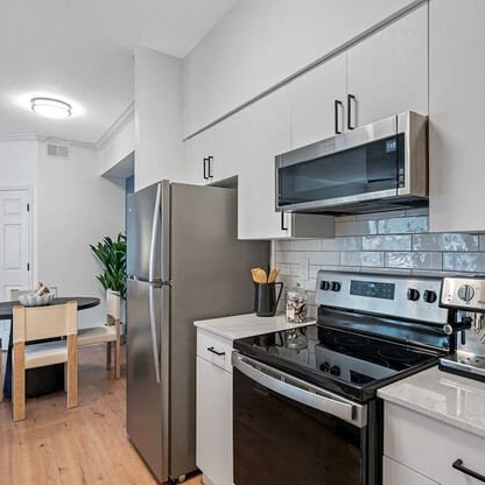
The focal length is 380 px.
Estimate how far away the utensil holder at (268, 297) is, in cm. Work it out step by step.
Endpoints: (268, 282), (268, 317)
True size ≈ 19.9 cm
Size in pixels = 317 − 282 = 35 px
Distance from the camera = focal length × true size / size in pixels = 380 × 19.9 / 35 = 216.1 cm
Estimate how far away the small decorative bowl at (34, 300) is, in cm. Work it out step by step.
Endpoints: (18, 299), (53, 299)
True size ≈ 30.6 cm
Size in pixels = 53 − 18 = 35 px
Distance from the camera = focal length × true size / size in pixels = 380 × 30.6 / 35 = 332.2 cm
